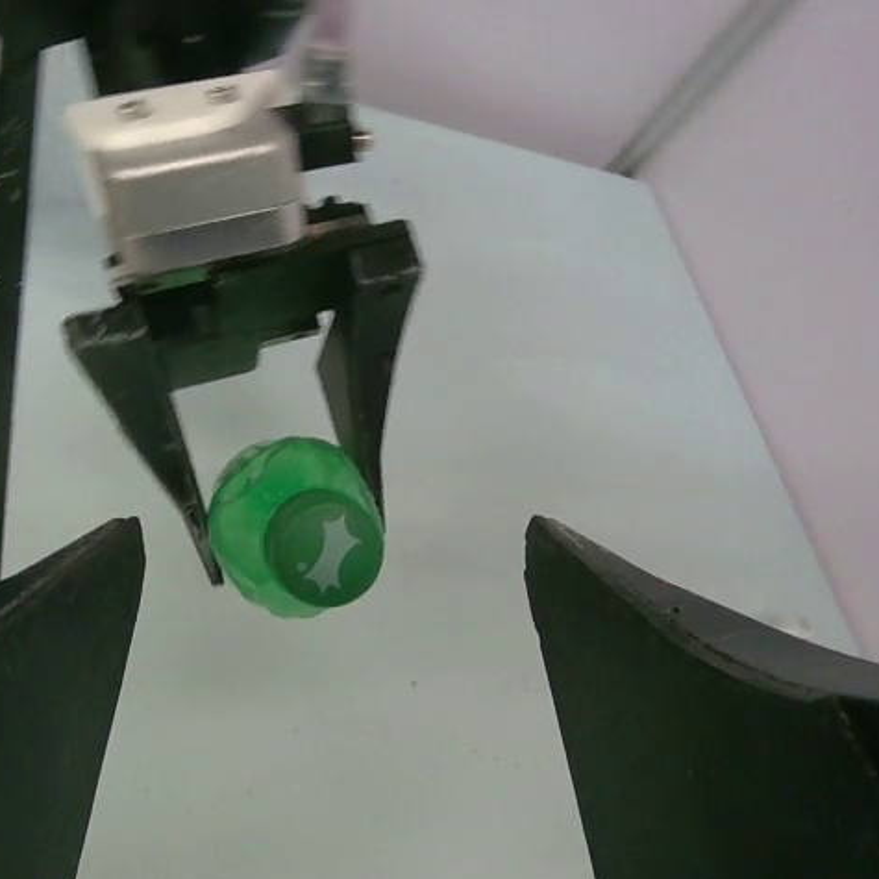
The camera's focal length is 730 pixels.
If the green bottle seen at (295, 517) were pushed to the right in the image, would it end up nearer the photo's centre?
Yes
Of the two upright gridlines in a rule-of-thirds overlay, which one, right or left, is more distant from the green bottle seen at (295, 517)?
Right
